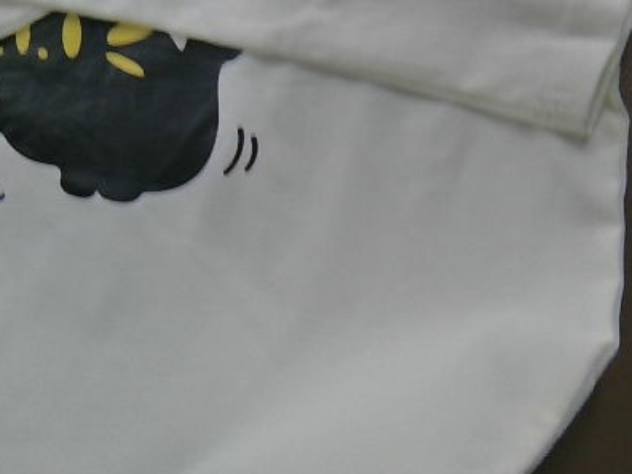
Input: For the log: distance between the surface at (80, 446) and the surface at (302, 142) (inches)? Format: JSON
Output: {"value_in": 6.0}
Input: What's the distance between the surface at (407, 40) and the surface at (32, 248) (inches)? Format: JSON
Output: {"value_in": 7.0}
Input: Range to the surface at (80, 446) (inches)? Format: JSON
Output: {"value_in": 11.7}
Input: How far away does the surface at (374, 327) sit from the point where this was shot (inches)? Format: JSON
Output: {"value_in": 10.8}
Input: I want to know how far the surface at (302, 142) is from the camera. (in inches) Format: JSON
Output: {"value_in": 11.6}
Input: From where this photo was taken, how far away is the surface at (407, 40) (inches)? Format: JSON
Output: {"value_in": 11.1}
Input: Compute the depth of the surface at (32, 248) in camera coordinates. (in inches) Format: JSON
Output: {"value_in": 12.5}
